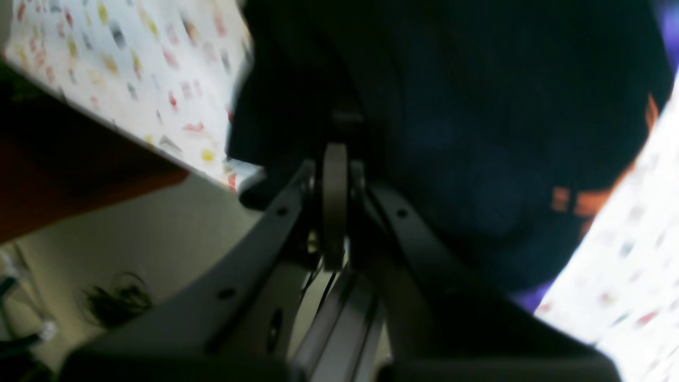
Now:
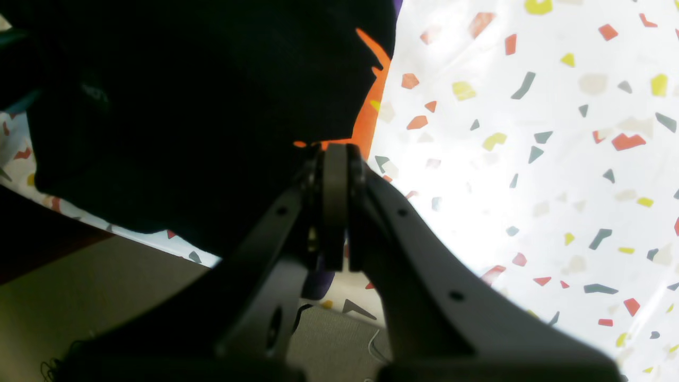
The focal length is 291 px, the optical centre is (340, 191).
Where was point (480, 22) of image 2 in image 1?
out of view
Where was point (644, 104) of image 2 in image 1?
out of view
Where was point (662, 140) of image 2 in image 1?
out of view
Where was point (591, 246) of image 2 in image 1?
out of view
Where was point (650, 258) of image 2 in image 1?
out of view
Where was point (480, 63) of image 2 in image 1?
out of view
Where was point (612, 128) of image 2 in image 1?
out of view
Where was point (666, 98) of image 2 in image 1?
out of view
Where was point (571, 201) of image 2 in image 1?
out of view
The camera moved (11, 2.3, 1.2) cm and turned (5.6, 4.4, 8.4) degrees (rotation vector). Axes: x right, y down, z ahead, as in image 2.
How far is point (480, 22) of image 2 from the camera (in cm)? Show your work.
Match in image 1: out of view, so can't triangulate
Estimated depth ≈ 14.9 cm
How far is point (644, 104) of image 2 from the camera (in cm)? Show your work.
Match in image 1: out of view, so can't triangulate
Estimated depth ≈ 14.6 cm
